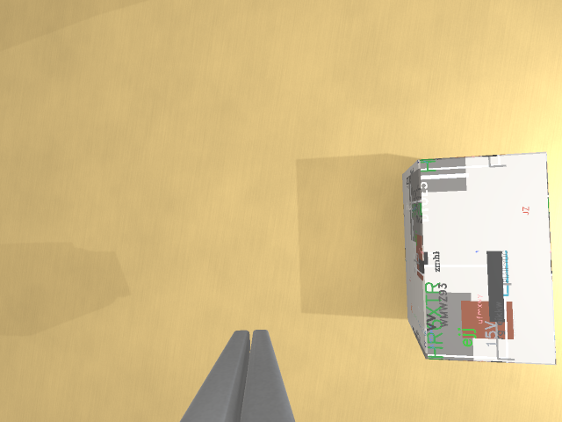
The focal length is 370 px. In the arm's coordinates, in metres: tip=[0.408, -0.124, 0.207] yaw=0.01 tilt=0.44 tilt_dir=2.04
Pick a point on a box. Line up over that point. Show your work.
Box: pixel (480, 258)
Spot straight below the gripper: (312, 268)
Gap right in the picture ≈ 0.084 m
Gap up in the picture ≈ 0.013 m
Picture right, in the arm's axes = (cos(yaw), sin(yaw)) = (cos(0.01), sin(0.01)) = (1.000, 0.010)
Picture up, in the arm's axes = (-sin(yaw), cos(yaw)) = (-0.010, 1.000)
Move = gap right × picture right + gap up × picture up = 0.084 × (1.000, 0.010) + 0.013 × (-0.010, 1.000) = (0.084, 0.014) m
Goal = tip + move = (0.408, -0.124) + (0.084, 0.014) = (0.492, -0.110) m
Length of the move = √(0.084² + 0.014²) = 0.085 m
Lined up to begin with (within 0.02 m)? 0.085 ≥ 0.02, so no
